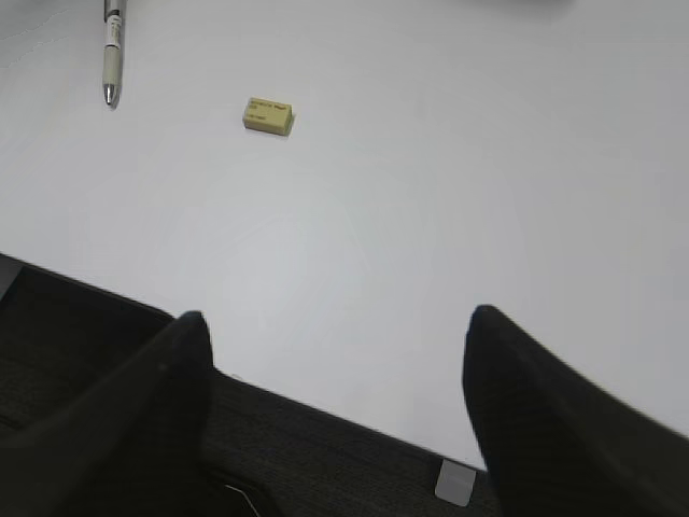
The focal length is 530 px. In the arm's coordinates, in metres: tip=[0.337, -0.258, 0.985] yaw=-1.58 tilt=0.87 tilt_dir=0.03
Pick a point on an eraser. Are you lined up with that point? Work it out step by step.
Eraser: pixel (264, 115)
Spot straight below the gripper: (356, 472)
Offset right in the picture ≈ -0.059 m
Offset up in the picture ≈ 0.215 m
Picture right, in the arm's axes = (cos(yaw), sin(yaw)) = (cos(-1.58), sin(-1.58)) = (-0.009, -1.000)
Picture up, in the arm's axes = (-sin(yaw), cos(yaw)) = (1.000, -0.009)
Move = offset right · picture right + offset up · picture up = -0.059 · (-0.009, -1.000) + 0.215 · (1.000, -0.009) = (0.216, 0.057) m
New position = tip + move = (0.337, -0.258) + (0.216, 0.057) = (0.553, -0.201) m
Length of the move = √(0.216² + 0.057²) = 0.223 m
Lined up (within 0.02 m)? 0.223 ≥ 0.02, so no
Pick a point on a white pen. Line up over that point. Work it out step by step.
White pen: pixel (111, 69)
Spot straight below the gripper: (356, 472)
Offset right in the picture ≈ -0.177 m
Offset up in the picture ≈ 0.263 m
Picture right, in the arm's axes = (cos(yaw), sin(yaw)) = (cos(-1.58), sin(-1.58)) = (-0.009, -1.000)
Picture up, in the arm's axes = (-sin(yaw), cos(yaw)) = (1.000, -0.009)
Move = offset right · picture right + offset up · picture up = -0.177 · (-0.009, -1.000) + 0.263 · (1.000, -0.009) = (0.265, 0.175) m
New position = tip + move = (0.337, -0.258) + (0.265, 0.175) = (0.602, -0.083) m
Length of the move = √(0.265² + 0.175²) = 0.318 m
Lined up to begin with (within 0.02 m)? 0.318 ≥ 0.02, so no
